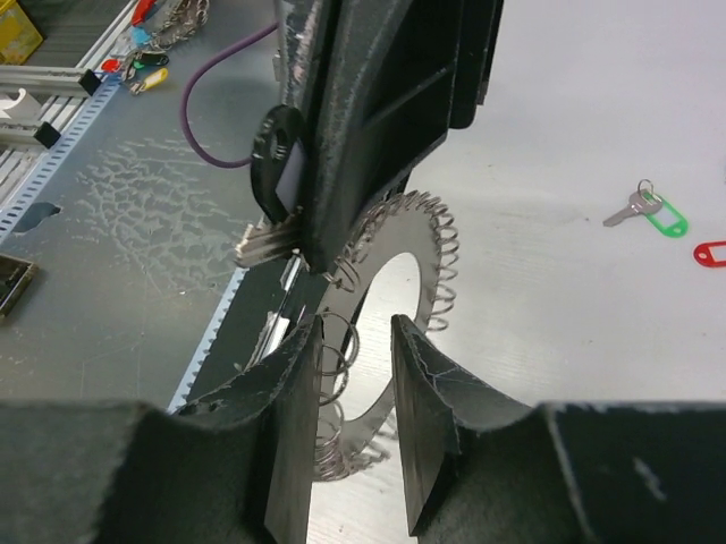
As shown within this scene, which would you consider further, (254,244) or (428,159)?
(428,159)

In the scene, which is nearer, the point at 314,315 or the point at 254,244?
the point at 254,244

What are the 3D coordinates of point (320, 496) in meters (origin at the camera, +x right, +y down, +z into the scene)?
(-0.033, 0.172, 0.338)

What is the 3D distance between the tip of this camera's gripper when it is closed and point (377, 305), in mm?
253

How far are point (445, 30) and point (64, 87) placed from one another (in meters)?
0.741

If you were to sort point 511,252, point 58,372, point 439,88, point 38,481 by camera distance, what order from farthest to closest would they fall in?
1. point 58,372
2. point 511,252
3. point 439,88
4. point 38,481

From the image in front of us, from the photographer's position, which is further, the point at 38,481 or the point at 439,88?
the point at 439,88

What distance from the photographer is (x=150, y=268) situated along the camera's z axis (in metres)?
0.475

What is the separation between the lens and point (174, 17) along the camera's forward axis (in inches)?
26.95

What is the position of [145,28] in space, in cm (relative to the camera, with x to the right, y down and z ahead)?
(-34.5, -38.9, 69.6)

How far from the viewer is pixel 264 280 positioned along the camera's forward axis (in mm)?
436

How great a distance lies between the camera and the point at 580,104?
459mm

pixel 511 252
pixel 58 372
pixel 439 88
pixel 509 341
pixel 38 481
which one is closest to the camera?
pixel 38 481

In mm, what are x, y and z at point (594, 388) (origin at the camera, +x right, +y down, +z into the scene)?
(175, 87, 332)

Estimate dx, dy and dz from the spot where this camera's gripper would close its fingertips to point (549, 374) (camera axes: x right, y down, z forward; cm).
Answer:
(14.7, 6.2, 19.4)

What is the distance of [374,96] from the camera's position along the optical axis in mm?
112

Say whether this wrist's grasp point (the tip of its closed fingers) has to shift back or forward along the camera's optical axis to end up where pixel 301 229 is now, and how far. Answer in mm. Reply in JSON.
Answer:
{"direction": "back", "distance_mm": 45}

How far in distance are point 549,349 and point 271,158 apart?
0.324 m

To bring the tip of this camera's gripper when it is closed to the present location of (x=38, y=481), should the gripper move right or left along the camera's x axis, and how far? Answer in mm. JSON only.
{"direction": "left", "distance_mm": 21}

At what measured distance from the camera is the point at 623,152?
1.384 feet

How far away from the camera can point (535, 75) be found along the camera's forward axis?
1.611 ft

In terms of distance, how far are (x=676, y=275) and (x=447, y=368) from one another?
353mm

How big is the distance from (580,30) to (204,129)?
46.9 centimetres

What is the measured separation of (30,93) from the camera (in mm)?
686

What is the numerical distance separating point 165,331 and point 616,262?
419 mm

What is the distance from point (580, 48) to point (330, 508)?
536 mm

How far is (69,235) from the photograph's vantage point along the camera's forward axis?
1.722 feet
